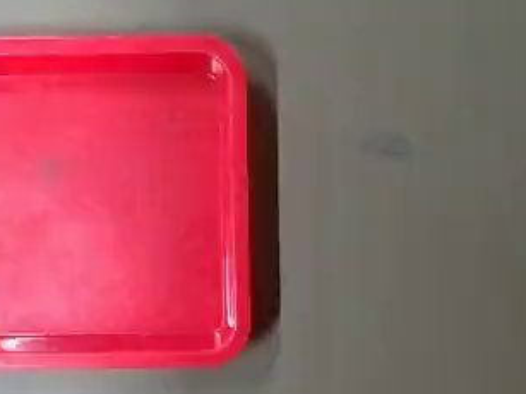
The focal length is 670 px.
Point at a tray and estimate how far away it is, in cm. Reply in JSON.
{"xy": [47, 201], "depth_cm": 55.6}
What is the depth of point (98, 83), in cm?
54.6
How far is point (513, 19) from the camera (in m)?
0.551
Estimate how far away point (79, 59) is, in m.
0.522
